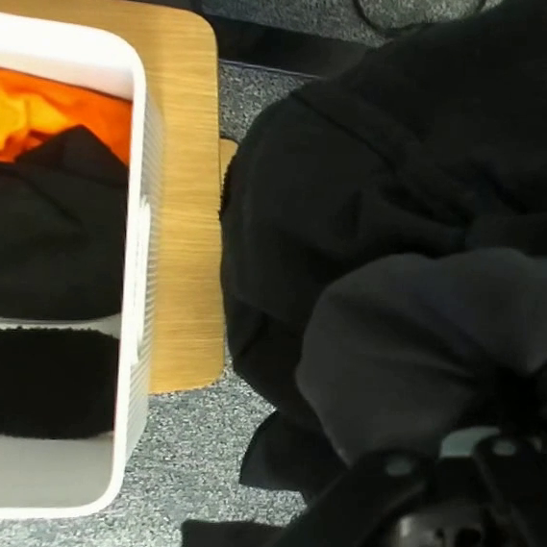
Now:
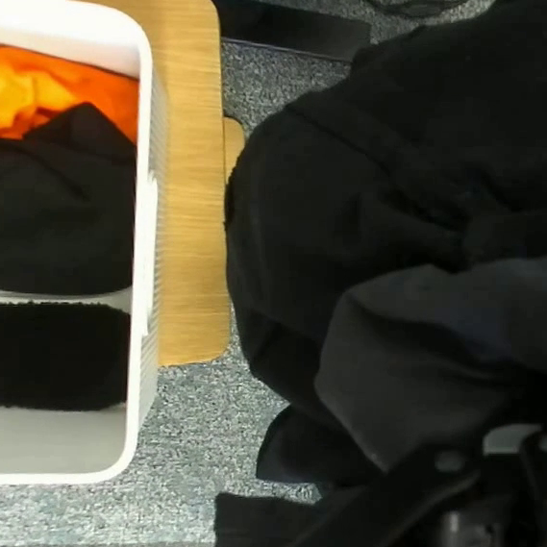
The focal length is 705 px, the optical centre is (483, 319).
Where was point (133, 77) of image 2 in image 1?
[127, 99]
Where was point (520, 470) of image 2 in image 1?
on the gripper
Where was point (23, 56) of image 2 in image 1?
[16, 78]
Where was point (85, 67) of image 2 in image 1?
[78, 90]
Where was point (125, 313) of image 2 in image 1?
[115, 338]
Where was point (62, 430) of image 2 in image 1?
[49, 460]
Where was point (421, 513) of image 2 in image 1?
on the gripper
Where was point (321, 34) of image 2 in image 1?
[321, 56]
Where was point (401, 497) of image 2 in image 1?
on the gripper
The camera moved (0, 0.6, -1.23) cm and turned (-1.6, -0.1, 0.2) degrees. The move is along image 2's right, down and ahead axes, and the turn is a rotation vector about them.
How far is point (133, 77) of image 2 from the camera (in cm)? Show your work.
Match in image 1: (127, 99)
Lens distortion: small
With the camera's turn undone = (127, 99) rotated by (1.6, 0.1, -0.2) degrees = (124, 79)
Parallax in x = 124 - 133 = -9 px, too small to triangulate
Estimated depth ≈ 54.5 cm
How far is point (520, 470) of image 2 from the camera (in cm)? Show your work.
Match in image 1: it moves with the camera, so can't triangulate
Estimated depth ≈ 12.1 cm
